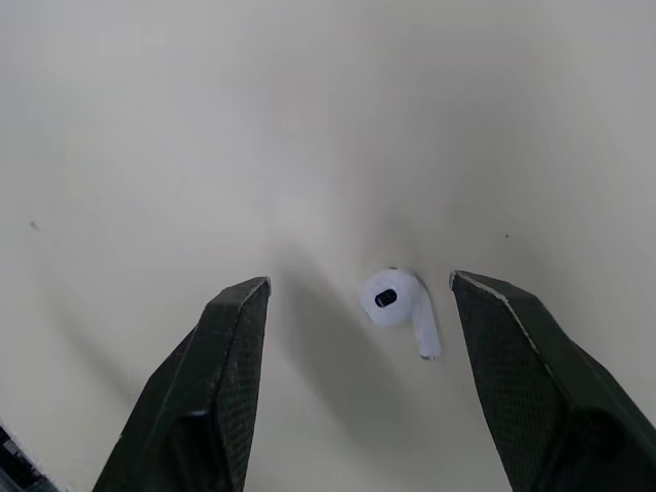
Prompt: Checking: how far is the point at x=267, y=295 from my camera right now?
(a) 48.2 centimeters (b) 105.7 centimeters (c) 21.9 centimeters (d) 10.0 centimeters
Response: (d)

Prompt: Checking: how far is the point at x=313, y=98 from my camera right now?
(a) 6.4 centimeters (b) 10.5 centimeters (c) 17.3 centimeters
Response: (b)

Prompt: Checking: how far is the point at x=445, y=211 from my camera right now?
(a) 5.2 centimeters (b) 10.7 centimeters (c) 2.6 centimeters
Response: (b)

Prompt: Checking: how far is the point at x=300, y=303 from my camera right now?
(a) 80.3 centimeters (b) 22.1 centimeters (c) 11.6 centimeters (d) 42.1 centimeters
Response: (c)

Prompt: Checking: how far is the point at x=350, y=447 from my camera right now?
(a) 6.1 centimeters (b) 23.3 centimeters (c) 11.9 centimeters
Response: (c)

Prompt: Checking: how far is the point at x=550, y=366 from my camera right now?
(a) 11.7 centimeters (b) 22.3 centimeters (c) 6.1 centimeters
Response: (c)

